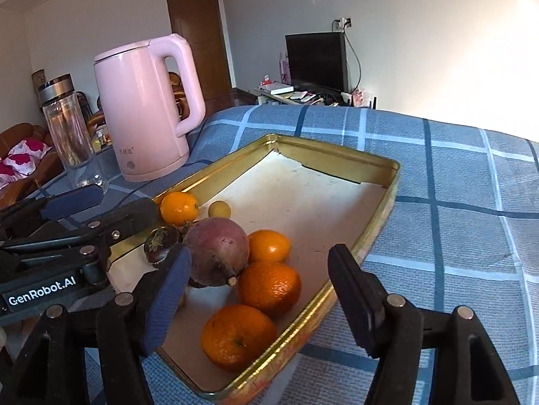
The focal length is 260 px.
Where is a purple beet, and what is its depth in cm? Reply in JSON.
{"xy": [218, 256], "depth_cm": 16.3}
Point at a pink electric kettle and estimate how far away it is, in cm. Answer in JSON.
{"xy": [149, 110], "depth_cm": 36.9}
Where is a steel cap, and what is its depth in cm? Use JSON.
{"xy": [56, 90], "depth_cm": 28.3}
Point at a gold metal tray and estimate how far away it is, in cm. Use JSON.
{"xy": [385, 198], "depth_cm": 21.3}
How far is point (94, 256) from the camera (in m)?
0.090
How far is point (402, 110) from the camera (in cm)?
138.3
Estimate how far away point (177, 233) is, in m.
0.228
